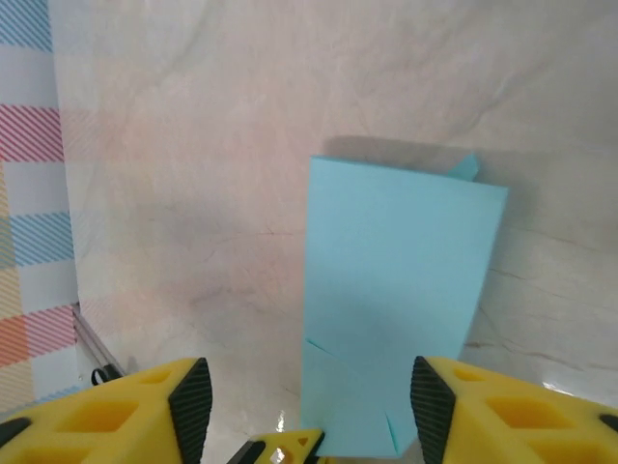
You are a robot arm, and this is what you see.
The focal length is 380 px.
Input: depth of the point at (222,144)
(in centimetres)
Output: Approx. 25.6 centimetres
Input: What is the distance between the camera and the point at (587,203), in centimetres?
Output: Approx. 11.3 centimetres
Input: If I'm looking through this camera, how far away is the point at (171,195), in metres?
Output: Approx. 0.326 metres
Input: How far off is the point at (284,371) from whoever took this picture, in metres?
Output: Approx. 0.238 metres
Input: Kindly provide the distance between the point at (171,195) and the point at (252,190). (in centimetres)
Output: Approx. 12.1 centimetres
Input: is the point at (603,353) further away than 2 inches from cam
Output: Yes
